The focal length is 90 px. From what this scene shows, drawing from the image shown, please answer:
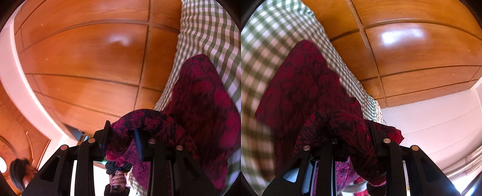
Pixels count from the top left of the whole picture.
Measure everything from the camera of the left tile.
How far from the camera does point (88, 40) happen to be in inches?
16.10

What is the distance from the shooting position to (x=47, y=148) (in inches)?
62.05

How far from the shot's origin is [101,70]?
53.8 cm

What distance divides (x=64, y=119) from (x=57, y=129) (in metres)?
0.875

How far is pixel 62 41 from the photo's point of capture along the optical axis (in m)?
0.424

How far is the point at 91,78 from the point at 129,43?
0.344m

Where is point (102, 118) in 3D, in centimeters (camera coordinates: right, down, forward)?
(-16.7, 16.7, 92.5)

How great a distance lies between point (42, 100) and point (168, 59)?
61.37 inches

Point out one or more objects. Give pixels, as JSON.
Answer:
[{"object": "checked cloth", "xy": [211, 30]}]

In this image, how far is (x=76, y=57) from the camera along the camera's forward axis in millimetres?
505

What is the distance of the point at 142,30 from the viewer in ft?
1.060

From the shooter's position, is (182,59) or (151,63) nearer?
(182,59)

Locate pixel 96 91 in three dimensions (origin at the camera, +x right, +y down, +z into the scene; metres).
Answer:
(-0.169, -0.077, 0.680)

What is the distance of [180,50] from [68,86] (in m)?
0.797

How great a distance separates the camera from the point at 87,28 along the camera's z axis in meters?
0.355

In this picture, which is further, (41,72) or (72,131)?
(72,131)

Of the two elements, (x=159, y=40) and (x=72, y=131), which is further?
(x=72, y=131)

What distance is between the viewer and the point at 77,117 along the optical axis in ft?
3.441
